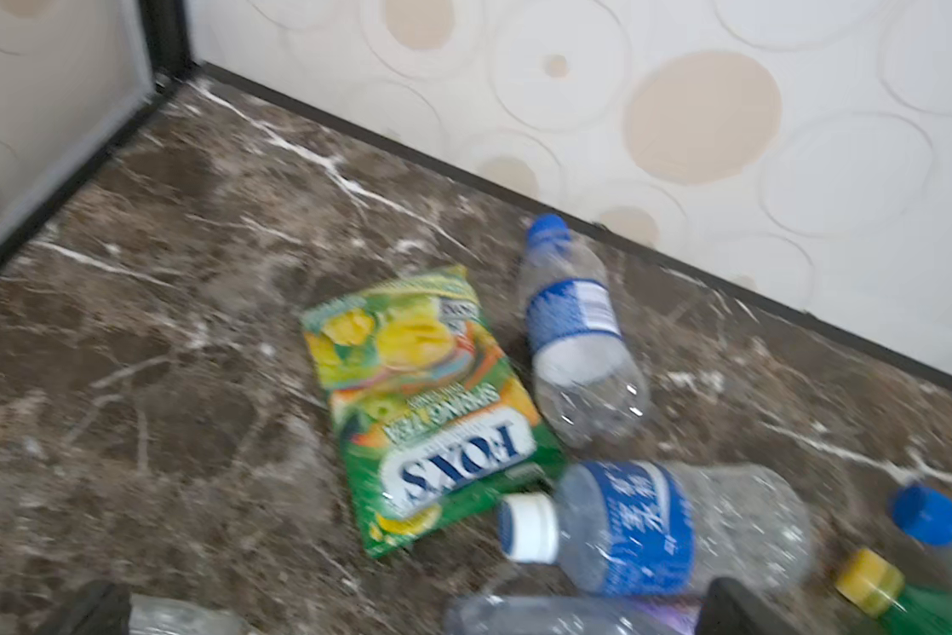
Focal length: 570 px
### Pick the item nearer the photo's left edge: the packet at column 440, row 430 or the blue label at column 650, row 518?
the packet

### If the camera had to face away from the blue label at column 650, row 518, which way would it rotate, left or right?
left

